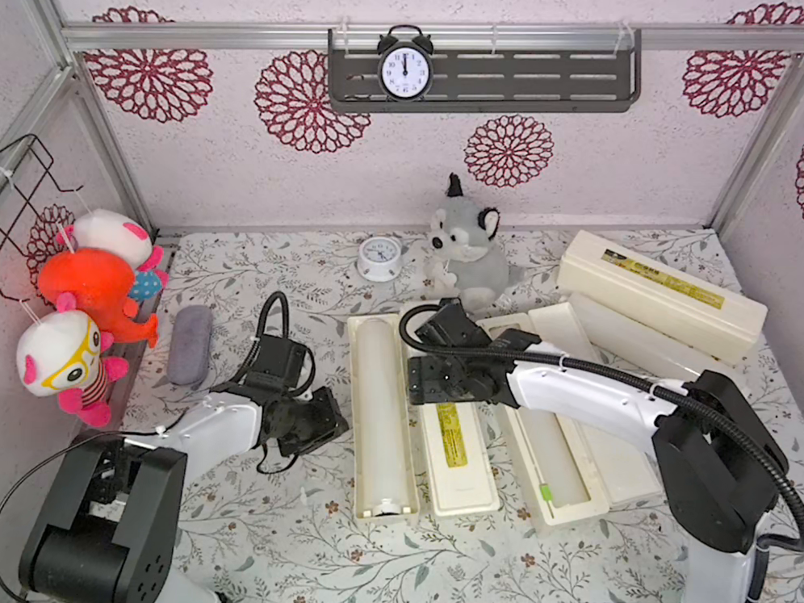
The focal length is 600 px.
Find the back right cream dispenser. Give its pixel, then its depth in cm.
(729, 325), 98.7 cm
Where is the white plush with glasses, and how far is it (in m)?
(62, 356), 0.816 m
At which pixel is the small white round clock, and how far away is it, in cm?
(378, 257), 114.7 cm
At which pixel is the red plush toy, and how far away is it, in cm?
(100, 285), 89.9 cm
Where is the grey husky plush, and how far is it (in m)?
(464, 236), 0.974 m
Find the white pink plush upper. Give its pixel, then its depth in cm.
(110, 231), 96.0 cm
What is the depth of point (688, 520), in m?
0.528
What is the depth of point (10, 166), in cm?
80.2
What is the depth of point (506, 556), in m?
0.838
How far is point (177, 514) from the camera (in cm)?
49.0
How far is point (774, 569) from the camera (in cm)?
82.8
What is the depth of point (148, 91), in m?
1.039
